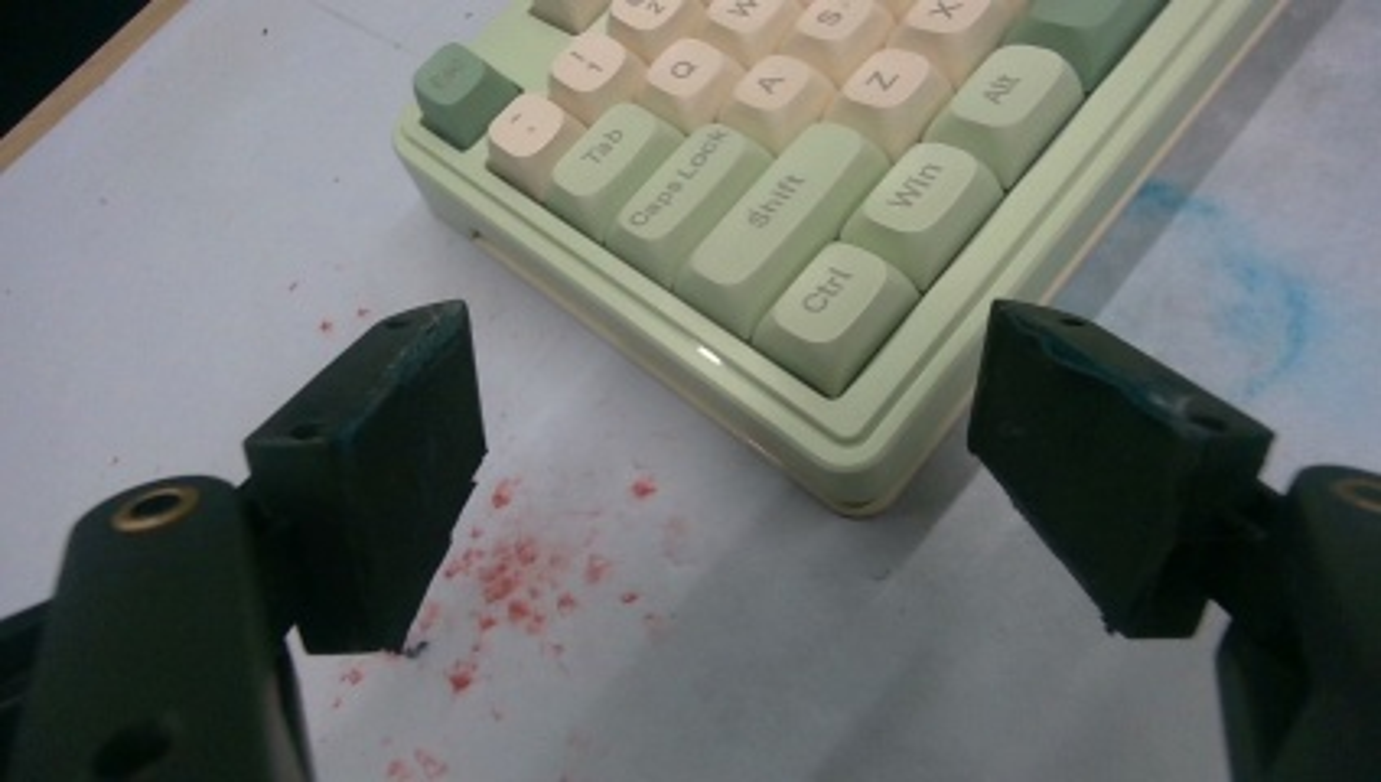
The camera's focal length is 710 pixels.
the Ctrl key located at 851,298_width:
2.2 centimeters.
distance camera to the keyboard located at 773,177:
12.4 centimeters.
Euclidean the Ctrl key located at 851,298–the keyboard located at 773,177:
2.9 centimeters.
